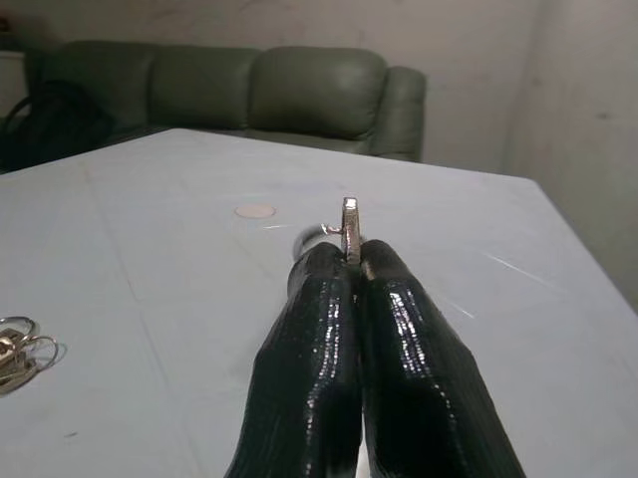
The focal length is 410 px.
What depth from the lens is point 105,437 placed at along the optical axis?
20.1 cm

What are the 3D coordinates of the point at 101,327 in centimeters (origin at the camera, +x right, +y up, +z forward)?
(-14.6, -6.5, 27.6)

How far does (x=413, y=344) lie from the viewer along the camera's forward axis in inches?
2.48

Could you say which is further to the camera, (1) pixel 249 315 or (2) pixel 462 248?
(2) pixel 462 248

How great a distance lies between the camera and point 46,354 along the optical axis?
0.25 m

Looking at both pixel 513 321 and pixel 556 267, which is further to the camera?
pixel 556 267

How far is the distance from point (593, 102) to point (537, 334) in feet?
2.49

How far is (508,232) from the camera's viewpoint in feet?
1.61

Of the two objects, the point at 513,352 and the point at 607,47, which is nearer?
the point at 513,352

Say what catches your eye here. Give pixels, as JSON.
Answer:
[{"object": "dark green sofa", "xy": [250, 90]}]

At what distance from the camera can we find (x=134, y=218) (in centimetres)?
45.4

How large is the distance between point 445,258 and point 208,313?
0.24 m

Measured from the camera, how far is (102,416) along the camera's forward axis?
0.21m

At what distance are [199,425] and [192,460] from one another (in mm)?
20

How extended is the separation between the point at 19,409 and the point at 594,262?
1.644ft

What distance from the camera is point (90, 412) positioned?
213mm

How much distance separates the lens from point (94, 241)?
1.302 feet

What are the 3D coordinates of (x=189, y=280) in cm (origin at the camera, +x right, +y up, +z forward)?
(-10.6, -4.1, 34.2)
